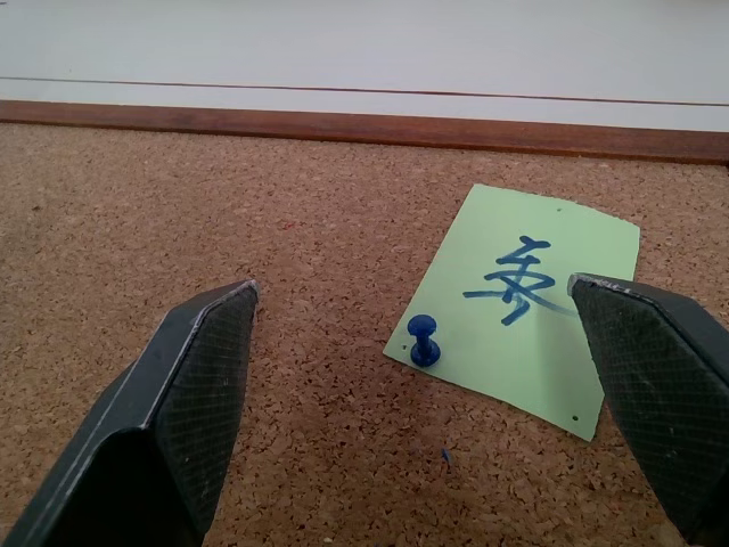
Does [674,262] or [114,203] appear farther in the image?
[114,203]

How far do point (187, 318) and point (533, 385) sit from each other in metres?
0.078

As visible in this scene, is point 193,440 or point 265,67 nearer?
point 193,440

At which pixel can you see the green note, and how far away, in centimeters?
[517, 299], 12.2 centimeters

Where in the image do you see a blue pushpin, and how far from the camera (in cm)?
(425, 339), 10.7 cm

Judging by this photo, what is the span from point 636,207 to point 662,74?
11.2 centimetres

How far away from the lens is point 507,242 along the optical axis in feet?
0.446

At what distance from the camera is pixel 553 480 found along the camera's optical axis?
0.303 feet

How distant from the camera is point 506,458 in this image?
0.316 feet

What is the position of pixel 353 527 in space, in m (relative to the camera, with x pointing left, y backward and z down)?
(0.001, -0.091, 0.052)

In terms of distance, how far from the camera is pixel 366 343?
0.390ft

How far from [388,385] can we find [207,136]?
0.143m

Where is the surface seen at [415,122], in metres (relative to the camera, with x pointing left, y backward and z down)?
(-0.022, -0.180, -0.060)

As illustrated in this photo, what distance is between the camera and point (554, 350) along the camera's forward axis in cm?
11.1

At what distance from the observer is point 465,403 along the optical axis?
105 mm

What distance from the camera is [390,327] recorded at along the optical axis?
0.121 m

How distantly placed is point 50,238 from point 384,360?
132 mm

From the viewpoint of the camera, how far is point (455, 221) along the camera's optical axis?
144 millimetres

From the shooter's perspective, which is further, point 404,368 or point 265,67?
point 265,67
